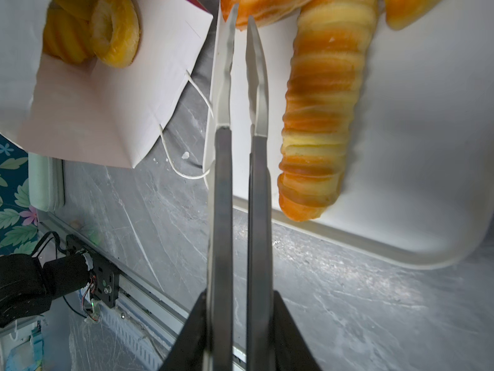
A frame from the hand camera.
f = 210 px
If the box drawn around the orange pastry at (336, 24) is expanded until it covers the doughnut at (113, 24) too, which vertical edge of the box stays where it was, the left or right one?
1) left
2) right
Answer: 2) right
Was the camera aimed too far left to have the doughnut centred?
1) yes
2) no
Answer: 2) no
Should an alarm that triggers when the orange pastry is left of the gripper in the camera view stay silent?
1) yes
2) no
Answer: 1) yes
